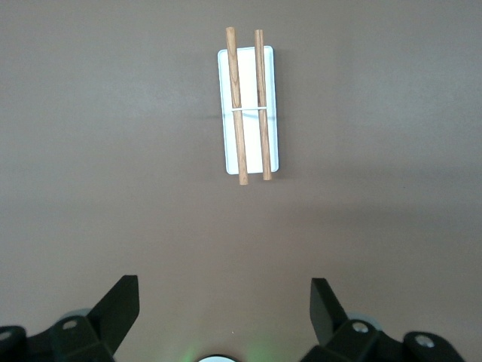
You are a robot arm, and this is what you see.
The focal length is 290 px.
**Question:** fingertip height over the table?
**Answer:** The tips are 17.6 inches up.

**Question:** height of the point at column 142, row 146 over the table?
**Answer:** It's 0.0 inches up.

